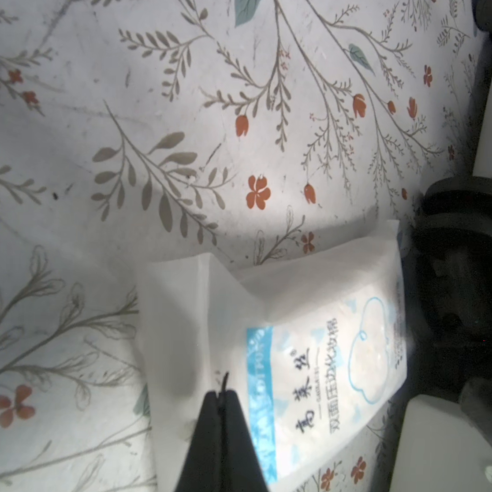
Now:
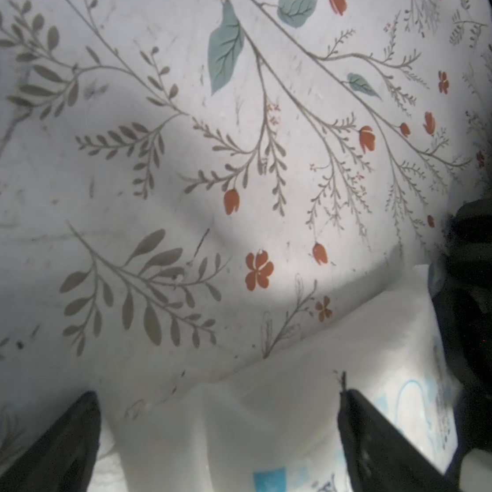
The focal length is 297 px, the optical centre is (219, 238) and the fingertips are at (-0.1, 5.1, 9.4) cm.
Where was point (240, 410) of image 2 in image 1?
[237, 284]
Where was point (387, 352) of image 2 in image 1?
[360, 271]
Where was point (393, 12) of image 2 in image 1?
[393, 1]
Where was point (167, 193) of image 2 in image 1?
[189, 102]
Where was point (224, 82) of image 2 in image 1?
[246, 19]
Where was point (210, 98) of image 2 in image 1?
[233, 29]
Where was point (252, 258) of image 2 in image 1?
[253, 180]
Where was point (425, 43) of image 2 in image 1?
[416, 36]
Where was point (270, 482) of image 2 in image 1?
[259, 338]
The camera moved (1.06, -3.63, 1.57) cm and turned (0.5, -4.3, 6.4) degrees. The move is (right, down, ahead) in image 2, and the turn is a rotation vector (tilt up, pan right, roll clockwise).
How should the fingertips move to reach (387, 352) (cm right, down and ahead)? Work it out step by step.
Same point in image 1: (360, 271)
Lens distortion: small
With the camera's turn undone = (360, 271) rotated by (-0.5, 4.3, -6.4) degrees = (392, 257)
Disparity in y = 257 - 352 = -95 px
Pixels from centre = 257 - 238 = 19 px
Depth = (focal length * move down - pixels from centre * move ahead) / disparity = (297 * (-3.63) - 19 * 1.57) / (-95) = (-1078.11 - 29.83) / (-95) = -1107.94 / (-95) = 11.7 cm
Right of the camera ~ 6.6 cm
Down from the camera ~ 4.2 cm
From the fingertips = (right, down, depth) - fingertips = (6.6, 4.2, 11.7) - (-0.1, 5.1, 9.4) = (6.7, -0.9, 2.3) cm
Between the fingers? no
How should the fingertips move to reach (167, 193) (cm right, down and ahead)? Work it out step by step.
Same point in image 1: (189, 102)
Lens distortion: small, but non-square pixels can throw off triangulation
Estimated depth ~ 11.3 cm
Right of the camera = (x - centre x) * depth / focal length = (167 - 219) * 11.3 / 297 = -2.0 cm
Down from the camera = (y - centre y) * depth / focal length = (193 - 238) * 11.3 / 297 = -1.7 cm
From the fingertips = (right, down, depth) - fingertips = (-2.0, -1.7, 11.3) - (-0.1, 5.1, 9.4) = (-1.9, -6.8, 1.9) cm
Between the fingers? no
